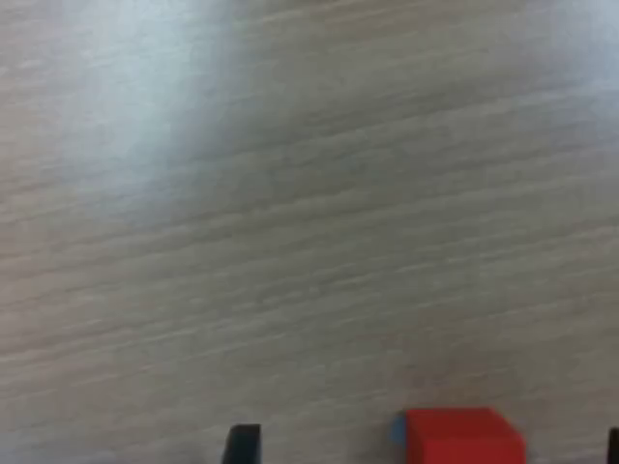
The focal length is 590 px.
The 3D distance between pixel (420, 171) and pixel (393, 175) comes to 0.8 cm.
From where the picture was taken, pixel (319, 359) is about 17.4 cm away.
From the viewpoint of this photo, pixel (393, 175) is 17.3 cm away.
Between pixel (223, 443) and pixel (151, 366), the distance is 3.1 cm.
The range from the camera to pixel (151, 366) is 17.5 cm.
